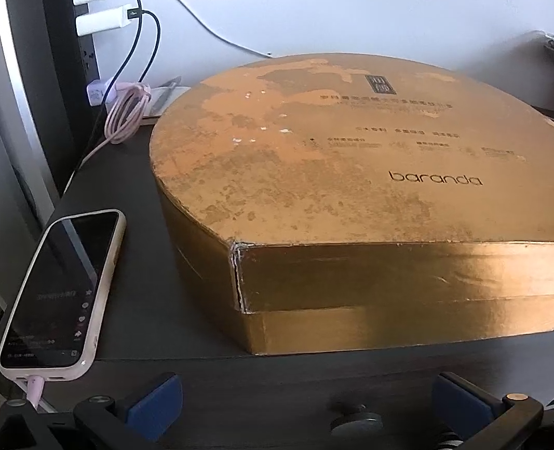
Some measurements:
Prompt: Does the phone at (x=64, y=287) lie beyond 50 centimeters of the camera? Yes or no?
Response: No.

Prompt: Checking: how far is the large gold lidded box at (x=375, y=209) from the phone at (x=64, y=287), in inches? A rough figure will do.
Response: approx 9 inches

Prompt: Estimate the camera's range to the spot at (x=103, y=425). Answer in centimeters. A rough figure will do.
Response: The camera is 8 centimeters from the spot at (x=103, y=425).

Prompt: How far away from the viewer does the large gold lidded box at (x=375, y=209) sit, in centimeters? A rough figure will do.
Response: About 19 centimeters from the camera.

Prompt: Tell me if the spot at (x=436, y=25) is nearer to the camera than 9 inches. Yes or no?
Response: No.

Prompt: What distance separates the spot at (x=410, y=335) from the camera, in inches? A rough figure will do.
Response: Approximately 8 inches.

